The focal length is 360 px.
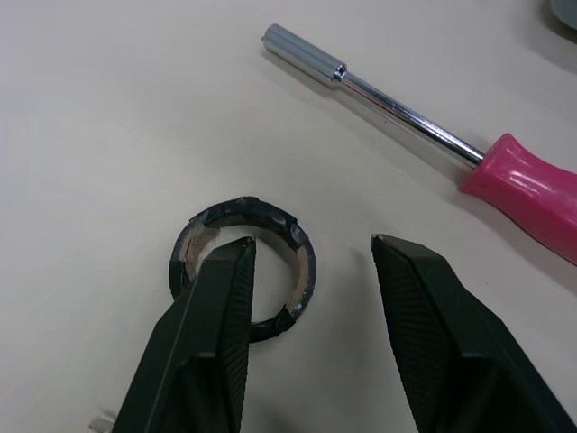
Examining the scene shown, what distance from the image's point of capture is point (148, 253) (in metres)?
0.106

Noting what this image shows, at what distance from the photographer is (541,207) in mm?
97

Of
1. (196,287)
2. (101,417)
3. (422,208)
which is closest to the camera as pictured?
(196,287)

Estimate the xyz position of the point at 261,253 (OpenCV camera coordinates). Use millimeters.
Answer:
(-7, 10, 105)

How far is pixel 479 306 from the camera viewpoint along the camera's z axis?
0.204ft

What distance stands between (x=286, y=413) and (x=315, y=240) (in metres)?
0.047

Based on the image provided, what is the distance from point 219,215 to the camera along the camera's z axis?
97mm

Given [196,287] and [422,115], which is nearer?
[196,287]

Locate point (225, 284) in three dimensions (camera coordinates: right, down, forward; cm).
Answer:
(-1.1, 1.2, 6.7)

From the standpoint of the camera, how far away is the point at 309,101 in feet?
0.410

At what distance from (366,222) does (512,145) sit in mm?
48

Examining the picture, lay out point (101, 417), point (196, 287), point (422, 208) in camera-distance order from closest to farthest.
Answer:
1. point (196, 287)
2. point (101, 417)
3. point (422, 208)

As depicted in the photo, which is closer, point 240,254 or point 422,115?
point 240,254

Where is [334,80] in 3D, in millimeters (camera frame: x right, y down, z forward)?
(17, -48, 121)

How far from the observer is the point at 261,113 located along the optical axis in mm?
124

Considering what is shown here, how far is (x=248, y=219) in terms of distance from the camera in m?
0.101

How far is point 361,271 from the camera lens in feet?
0.334

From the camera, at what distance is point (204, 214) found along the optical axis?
3.80 inches

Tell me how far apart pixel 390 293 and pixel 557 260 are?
63mm

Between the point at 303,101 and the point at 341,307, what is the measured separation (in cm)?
7.3

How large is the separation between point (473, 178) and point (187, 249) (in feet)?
0.281

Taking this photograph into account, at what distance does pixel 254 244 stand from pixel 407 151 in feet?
0.205

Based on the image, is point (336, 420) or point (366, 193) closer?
point (336, 420)
